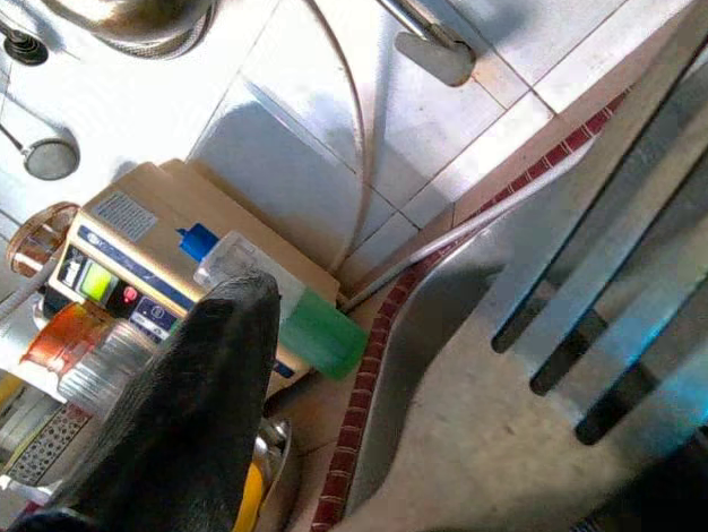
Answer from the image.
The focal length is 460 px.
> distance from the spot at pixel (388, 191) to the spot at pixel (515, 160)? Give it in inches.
5.7 inches
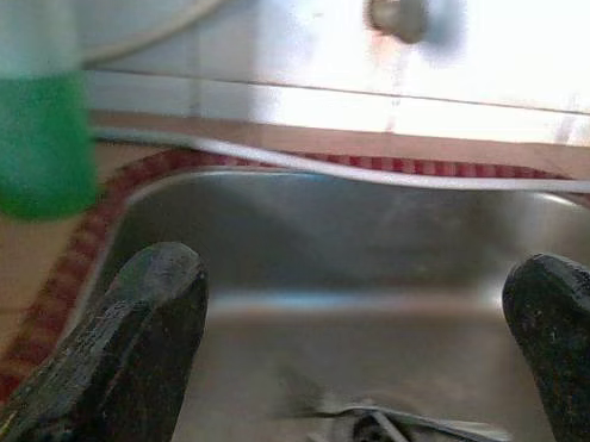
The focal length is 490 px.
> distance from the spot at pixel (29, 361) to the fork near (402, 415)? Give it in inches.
11.0 inches
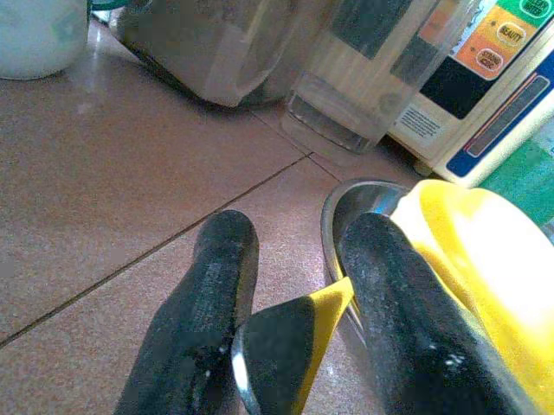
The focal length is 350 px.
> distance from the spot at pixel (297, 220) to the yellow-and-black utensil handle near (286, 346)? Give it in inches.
5.4 inches
